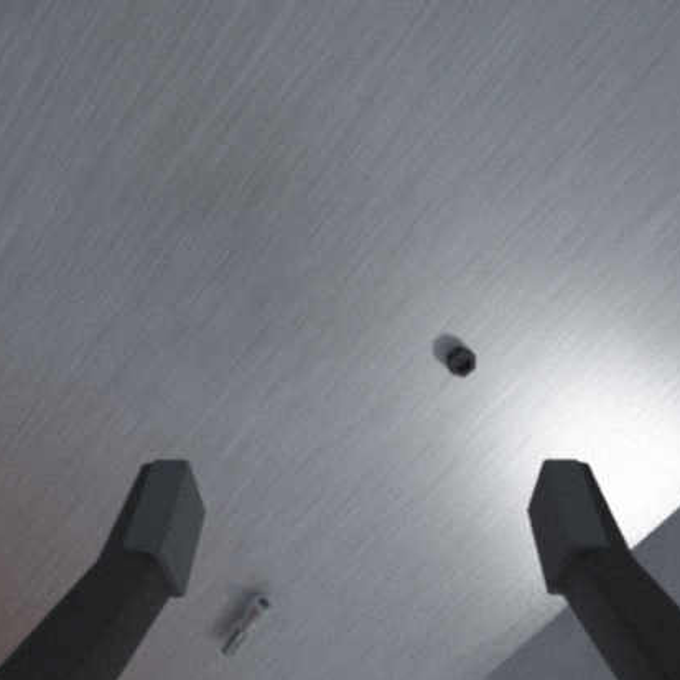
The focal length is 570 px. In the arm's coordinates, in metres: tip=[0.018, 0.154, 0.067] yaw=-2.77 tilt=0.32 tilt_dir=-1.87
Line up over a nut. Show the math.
Nut: pixel (465, 366)
Going straight down, the gripper lands at: (317, 340)
Offset right in the picture ≈ 0.054 m
Offset up in the picture ≈ -0.015 m
Picture right, in the arm's axes = (cos(yaw), sin(yaw)) = (cos(-2.77), sin(-2.77)) = (-0.932, -0.363)
Picture up, in the arm's axes = (-sin(yaw), cos(yaw)) = (0.363, -0.932)
Move = offset right * picture right + offset up * picture up = 0.054 * (-0.932, -0.363) + (-0.015) * (0.363, -0.932) = (-0.056, -0.006) m
Goal = tip + move = (0.018, 0.154) + (-0.056, -0.006) = (-0.038, 0.148) m
Length of the move = sqrt((-0.056)^2 + (-0.006)^2) = 0.056 m
Lined up already (within 0.02 m)? 0.056 >= 0.02, so no
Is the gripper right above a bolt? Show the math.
Bolt: pixel (252, 614)
Going straight down, the gripper lands at: (317, 340)
Offset right in the picture ≈ -0.034 m
Offset up in the picture ≈ -0.120 m
Picture right, in the arm's axes = (cos(yaw), sin(yaw)) = (cos(-2.77), sin(-2.77)) = (-0.932, -0.363)
Picture up, in the arm's axes = (-sin(yaw), cos(yaw)) = (0.363, -0.932)
Move = offset right * picture right + offset up * picture up = -0.034 * (-0.932, -0.363) + (-0.120) * (0.363, -0.932) = (-0.012, 0.124) m
Goal = tip + move = (0.018, 0.154) + (-0.012, 0.124) = (0.006, 0.278) m
Length of the move = sqrt((-0.012)^2 + 0.124^2) = 0.125 m
Lined up (within 0.02 m)? 0.125 >= 0.02, so no
